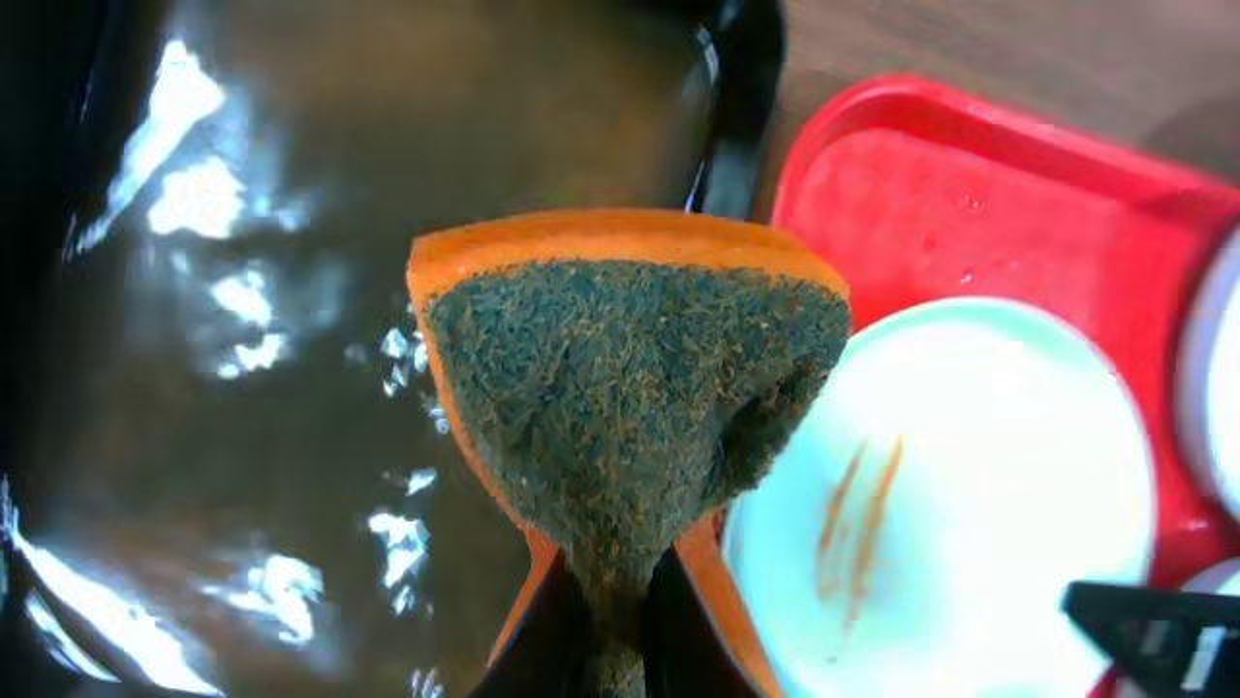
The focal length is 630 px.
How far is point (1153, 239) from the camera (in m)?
0.27
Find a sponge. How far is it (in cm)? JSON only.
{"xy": [634, 330], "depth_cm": 7.3}
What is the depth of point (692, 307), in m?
0.07
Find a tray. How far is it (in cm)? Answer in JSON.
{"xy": [954, 196], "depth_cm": 24.3}
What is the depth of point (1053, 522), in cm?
26.6
